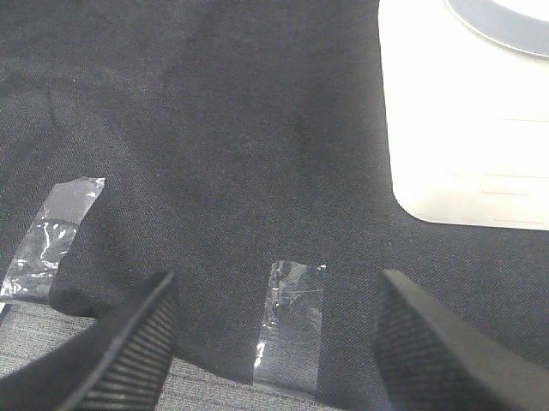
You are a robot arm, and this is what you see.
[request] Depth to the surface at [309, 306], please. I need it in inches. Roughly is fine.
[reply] Close to 13 in.
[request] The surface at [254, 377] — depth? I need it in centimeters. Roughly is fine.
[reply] Roughly 30 cm.
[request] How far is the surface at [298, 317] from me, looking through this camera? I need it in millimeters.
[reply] Estimated at 321 mm.
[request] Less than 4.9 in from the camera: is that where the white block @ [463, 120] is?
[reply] no
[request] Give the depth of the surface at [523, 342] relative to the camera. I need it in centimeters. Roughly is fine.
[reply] Roughly 31 cm from the viewpoint.
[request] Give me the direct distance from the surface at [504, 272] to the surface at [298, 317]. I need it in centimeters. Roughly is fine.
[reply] Looks like 17 cm.
